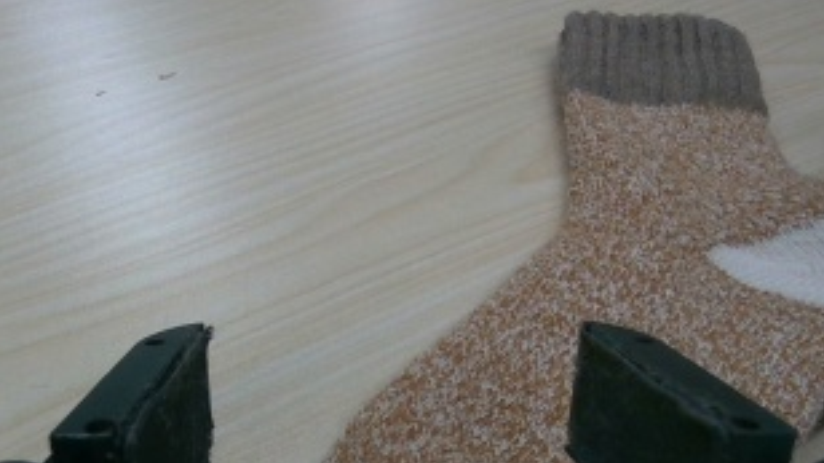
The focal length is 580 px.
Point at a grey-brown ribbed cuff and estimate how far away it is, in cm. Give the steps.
Location: (638, 57)
Edges: (560, 52), (754, 65)
Apparent size = √((754 − 560)² + (65 − 52)²) = 194 px
Physical size ≈ 8.6 cm
Distance = focal length × physical size ÷ apparent size = 580 × 8.6 ÷ 194 = 25.7 cm
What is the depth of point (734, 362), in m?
0.16
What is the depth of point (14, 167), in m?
0.24
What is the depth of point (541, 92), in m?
0.28
